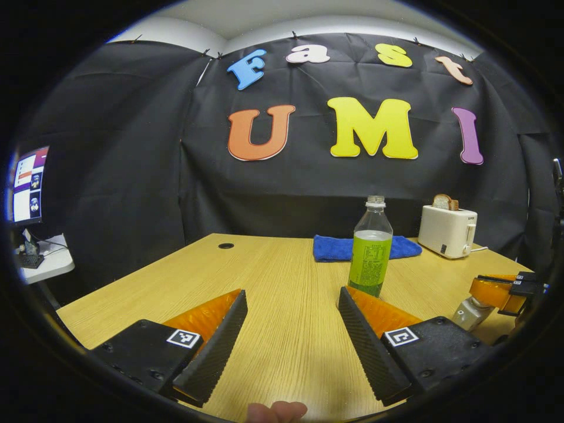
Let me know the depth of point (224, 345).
8.0 cm
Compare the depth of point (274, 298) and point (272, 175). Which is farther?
Point (272, 175)
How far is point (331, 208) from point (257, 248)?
28.7 cm
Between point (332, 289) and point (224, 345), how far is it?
27.1 cm
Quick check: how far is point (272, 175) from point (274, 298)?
49.2 cm
